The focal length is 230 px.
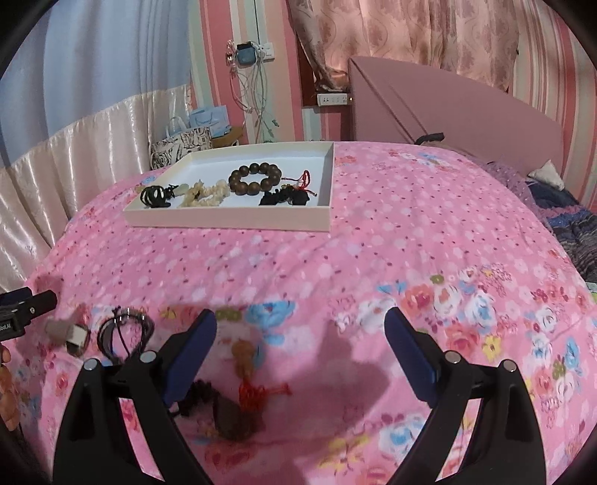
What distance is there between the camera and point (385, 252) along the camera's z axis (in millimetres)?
226

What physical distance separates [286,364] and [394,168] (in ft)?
1.165

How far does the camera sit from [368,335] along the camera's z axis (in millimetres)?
161

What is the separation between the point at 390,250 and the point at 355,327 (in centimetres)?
9.8

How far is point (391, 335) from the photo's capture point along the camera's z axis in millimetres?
99

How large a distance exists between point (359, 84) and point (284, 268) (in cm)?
98.5

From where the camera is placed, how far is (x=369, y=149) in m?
0.442

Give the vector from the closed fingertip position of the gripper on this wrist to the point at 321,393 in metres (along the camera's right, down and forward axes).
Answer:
(0.014, 0.063, 0.001)

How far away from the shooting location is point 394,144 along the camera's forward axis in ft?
1.551

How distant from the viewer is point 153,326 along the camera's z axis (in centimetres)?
17.3

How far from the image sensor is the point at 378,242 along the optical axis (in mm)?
239

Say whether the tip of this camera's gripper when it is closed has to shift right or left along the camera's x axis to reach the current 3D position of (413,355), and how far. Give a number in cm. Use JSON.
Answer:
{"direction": "right", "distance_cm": 4.4}

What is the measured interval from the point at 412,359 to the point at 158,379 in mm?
96

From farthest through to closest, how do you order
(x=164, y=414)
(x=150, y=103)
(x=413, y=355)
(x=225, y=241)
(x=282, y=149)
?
(x=150, y=103) → (x=282, y=149) → (x=225, y=241) → (x=413, y=355) → (x=164, y=414)

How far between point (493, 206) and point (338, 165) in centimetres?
28.9

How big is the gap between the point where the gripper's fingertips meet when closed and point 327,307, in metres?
0.061

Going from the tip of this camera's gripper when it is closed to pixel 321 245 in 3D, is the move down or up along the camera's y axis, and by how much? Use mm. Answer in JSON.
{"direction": "up", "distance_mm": 36}

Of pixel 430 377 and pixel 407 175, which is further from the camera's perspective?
pixel 407 175

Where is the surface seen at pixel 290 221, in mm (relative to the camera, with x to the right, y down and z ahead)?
(-10, -26, 258)

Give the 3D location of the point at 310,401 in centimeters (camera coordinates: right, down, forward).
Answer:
(0.7, 10.4, 12.7)

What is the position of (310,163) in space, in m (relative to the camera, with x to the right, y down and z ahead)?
(0.022, -0.152, 0.411)

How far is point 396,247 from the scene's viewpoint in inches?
9.02

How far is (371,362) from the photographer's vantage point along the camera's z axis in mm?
144

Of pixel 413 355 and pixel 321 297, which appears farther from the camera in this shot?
pixel 321 297

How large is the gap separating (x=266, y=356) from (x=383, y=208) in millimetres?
227

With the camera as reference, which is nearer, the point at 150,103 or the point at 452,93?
the point at 150,103

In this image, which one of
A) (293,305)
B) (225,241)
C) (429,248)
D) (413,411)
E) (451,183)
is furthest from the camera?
(451,183)
